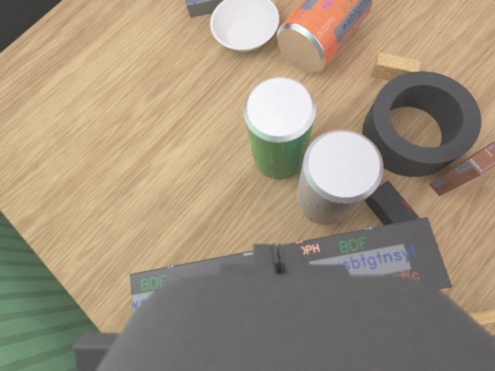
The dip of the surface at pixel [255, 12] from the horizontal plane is 50 deg.
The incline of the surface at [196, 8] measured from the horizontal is 90 deg.
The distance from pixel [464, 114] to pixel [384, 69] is 11 cm.
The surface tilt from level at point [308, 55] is 90 deg.
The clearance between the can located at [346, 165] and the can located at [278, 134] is 1 cm.
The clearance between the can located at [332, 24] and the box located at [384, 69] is 4 cm.
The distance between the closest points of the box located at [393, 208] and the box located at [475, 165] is 5 cm.
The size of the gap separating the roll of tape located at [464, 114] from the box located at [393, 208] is 2 cm.
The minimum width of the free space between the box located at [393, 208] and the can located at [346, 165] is 1 cm.
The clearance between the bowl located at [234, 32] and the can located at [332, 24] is 1 cm.
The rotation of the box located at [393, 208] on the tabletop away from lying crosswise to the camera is 57 deg.
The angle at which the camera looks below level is 73 deg.
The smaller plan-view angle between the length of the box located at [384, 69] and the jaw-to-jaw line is 19 deg.
